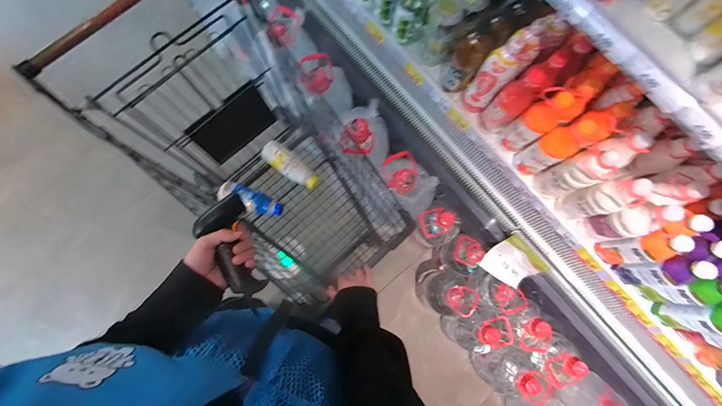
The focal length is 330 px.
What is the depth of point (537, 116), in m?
0.936
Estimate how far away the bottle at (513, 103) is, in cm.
99.5
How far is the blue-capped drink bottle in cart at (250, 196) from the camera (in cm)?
103.0
